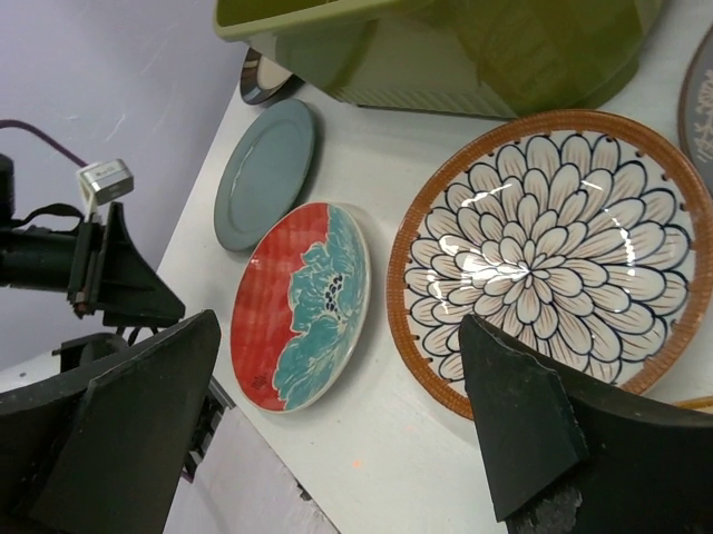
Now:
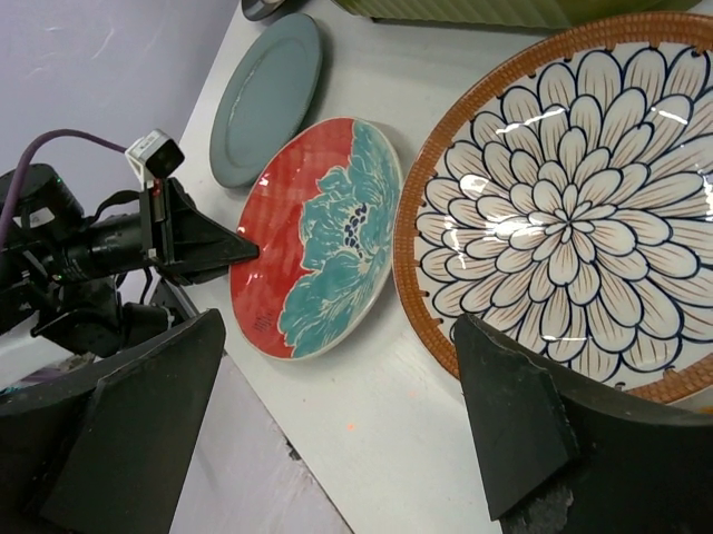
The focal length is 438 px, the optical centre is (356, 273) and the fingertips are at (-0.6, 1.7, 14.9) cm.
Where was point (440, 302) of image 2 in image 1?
[429, 343]
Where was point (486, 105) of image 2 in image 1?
[456, 178]
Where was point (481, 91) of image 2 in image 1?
[451, 167]
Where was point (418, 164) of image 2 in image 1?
[403, 228]
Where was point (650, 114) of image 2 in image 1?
[583, 183]
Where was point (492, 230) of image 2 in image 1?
[470, 280]
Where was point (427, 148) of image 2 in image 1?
[410, 214]
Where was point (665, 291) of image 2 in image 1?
[607, 323]
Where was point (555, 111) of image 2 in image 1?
[512, 182]
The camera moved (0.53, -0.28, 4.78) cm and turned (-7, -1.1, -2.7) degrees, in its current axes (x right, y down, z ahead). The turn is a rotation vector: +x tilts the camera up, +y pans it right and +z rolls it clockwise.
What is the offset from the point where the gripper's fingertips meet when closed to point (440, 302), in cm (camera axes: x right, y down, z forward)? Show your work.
In image 1: (429, 343)
Lens distortion: small
Corrected for the turn = (429, 343) rotated by (7, 1.1, 2.7) degrees = (435, 293)
Shift in y = 293 - 302 = -9 px, too small to triangulate
Depth by eye ≈ 26.9 cm
Right of the camera = (x - centre x) × depth / focal length = (440 - 356) × 26.9 / 438 = 5.2 cm
Down from the camera = (y - centre y) × depth / focal length = (302 - 273) × 26.9 / 438 = 1.8 cm
From the fingertips = (right, down, depth) - fingertips = (5.2, 1.8, 26.9) - (-0.6, 1.7, 14.9) = (5.8, 0.1, 12.0) cm
Is that point where the fingertips would close? no
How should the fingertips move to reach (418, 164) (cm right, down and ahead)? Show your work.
In image 1: (403, 228)
Lens distortion: small, but the parallax is too slight for a reliable depth
Depth by eye ≈ 29.1 cm
Right of the camera = (x - centre x) × depth / focal length = (418 - 356) × 29.1 / 438 = 4.1 cm
Down from the camera = (y - centre y) × depth / focal length = (164 - 273) × 29.1 / 438 = -7.2 cm
From the fingertips = (right, down, depth) - fingertips = (4.1, -7.2, 29.1) - (-0.6, 1.7, 14.9) = (4.7, -8.9, 14.2) cm
Is that point where the fingertips would close? no
